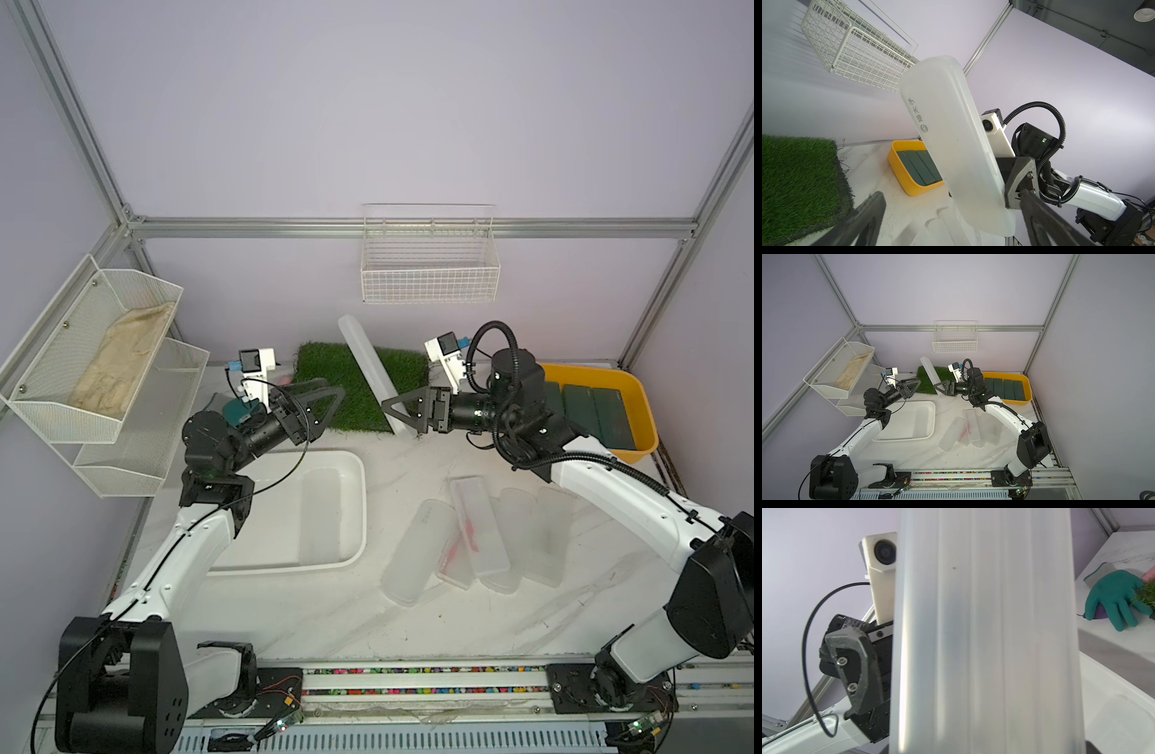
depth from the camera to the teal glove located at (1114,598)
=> Roughly 17.3 in
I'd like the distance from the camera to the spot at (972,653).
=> Roughly 3.1 in
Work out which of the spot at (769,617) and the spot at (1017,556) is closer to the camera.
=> The spot at (1017,556)
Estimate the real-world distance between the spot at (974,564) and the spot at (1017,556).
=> Roughly 0.7 in
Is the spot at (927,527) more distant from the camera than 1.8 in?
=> Yes
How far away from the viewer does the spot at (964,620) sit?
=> Roughly 3.2 in
